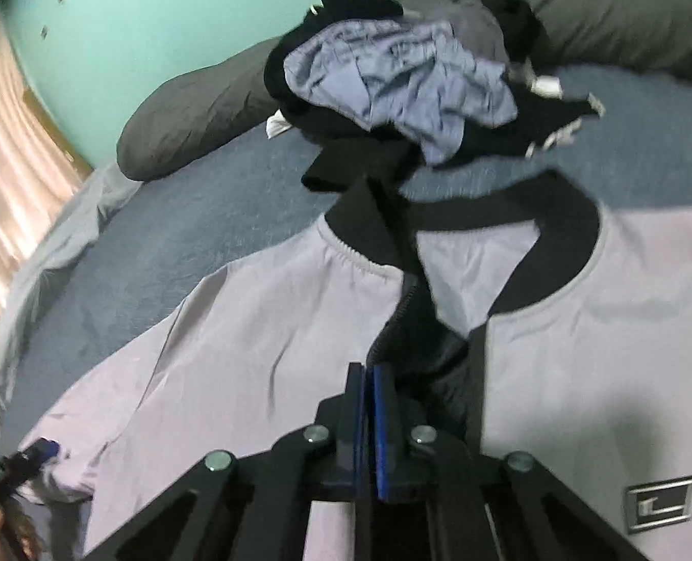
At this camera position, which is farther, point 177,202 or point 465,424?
point 177,202

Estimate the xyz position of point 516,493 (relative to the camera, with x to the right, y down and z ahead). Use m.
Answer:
(0.038, 0.049, 0.051)

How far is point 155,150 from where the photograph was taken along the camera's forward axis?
671mm

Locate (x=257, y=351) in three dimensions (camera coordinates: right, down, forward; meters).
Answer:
(-0.054, 0.043, 0.184)

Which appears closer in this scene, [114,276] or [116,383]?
[116,383]

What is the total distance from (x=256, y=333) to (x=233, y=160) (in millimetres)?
462

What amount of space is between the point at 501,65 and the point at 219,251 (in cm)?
38.4

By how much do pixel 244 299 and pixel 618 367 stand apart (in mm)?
228

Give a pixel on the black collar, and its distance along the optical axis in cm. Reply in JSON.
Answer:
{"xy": [568, 248], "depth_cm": 15.3}

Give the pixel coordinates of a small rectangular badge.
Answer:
[663, 503]

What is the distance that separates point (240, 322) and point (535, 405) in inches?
7.05

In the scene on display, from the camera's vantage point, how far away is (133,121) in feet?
2.22

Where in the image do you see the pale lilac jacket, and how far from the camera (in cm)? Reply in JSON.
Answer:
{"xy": [247, 330], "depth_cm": 19.4}

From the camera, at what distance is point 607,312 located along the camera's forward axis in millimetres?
117

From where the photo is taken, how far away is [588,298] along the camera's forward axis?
0.13 meters

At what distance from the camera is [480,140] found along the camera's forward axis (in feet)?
0.88

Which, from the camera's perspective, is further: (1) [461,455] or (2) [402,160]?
(2) [402,160]

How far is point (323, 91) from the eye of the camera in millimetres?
314

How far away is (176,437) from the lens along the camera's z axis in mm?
166

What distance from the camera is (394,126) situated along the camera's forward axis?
28.6 cm
